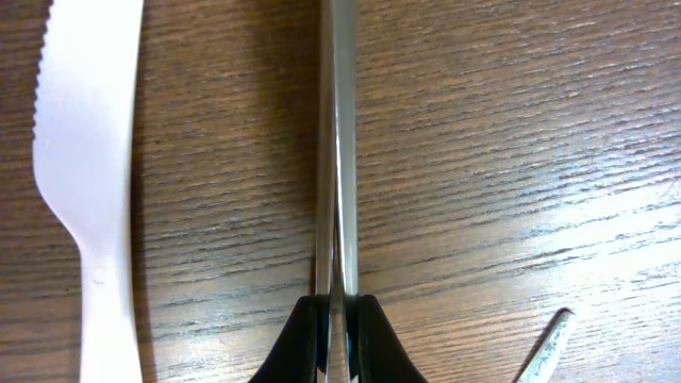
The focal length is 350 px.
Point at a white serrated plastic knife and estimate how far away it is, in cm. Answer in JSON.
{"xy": [88, 63], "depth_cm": 8.0}
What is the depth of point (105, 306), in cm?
10.0
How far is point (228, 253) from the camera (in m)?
0.098
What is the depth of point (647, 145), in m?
0.092
